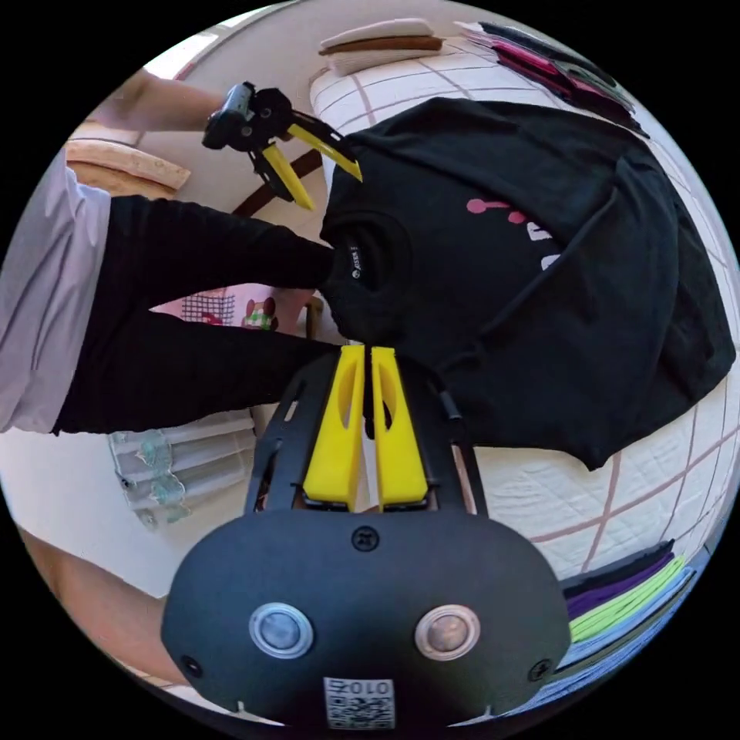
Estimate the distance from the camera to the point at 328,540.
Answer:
It's about 4.5 centimeters away.
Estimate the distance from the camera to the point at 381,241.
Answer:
It's about 25.5 centimeters away.
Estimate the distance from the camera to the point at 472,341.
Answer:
It's about 21.7 centimeters away.
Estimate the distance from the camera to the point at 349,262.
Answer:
It's about 28.4 centimeters away.
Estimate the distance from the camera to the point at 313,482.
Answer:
It's about 6.3 centimeters away.
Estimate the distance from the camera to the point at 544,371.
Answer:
It's about 18.3 centimeters away.
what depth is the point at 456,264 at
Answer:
It's 21.5 centimeters away.
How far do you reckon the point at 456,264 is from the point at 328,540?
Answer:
That's roughly 26.5 centimeters.
